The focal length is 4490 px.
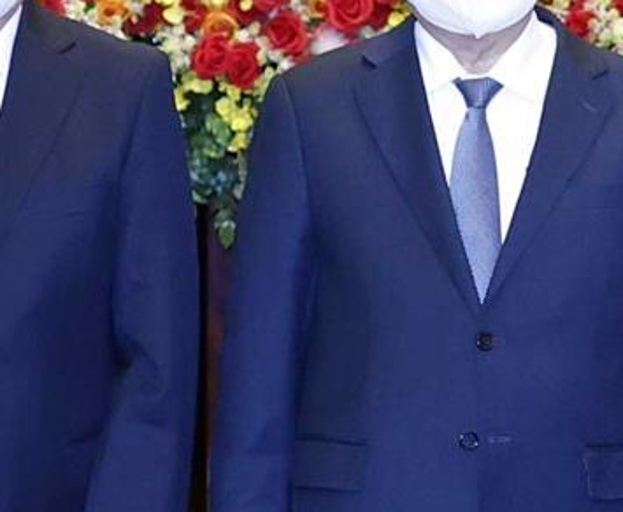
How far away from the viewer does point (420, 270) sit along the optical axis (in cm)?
588

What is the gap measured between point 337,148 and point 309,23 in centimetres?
324

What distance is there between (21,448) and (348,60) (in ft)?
2.68

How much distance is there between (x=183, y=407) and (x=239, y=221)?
41cm

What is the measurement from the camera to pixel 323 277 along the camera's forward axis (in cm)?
606

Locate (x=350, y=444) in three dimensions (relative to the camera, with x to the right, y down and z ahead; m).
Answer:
(0.05, 0.25, 5.92)

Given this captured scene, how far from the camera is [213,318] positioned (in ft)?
32.8

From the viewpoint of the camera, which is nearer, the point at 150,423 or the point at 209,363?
the point at 150,423

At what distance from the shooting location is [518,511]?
5.86m

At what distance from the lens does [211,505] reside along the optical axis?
6.03 meters

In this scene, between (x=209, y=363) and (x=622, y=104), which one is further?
(x=209, y=363)

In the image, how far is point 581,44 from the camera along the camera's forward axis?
628 centimetres

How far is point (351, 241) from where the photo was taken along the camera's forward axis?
19.5 ft

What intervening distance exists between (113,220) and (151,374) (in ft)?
0.78

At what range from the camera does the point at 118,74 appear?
239 inches

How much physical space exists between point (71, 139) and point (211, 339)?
160 inches

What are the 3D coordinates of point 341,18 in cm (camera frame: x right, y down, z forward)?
(6, -48, 908)

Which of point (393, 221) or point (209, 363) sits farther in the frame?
point (209, 363)

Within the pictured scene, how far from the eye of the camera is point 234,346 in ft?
19.9

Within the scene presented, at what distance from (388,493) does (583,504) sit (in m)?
0.26

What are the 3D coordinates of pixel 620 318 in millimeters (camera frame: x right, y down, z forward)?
(407, 82, 5932)
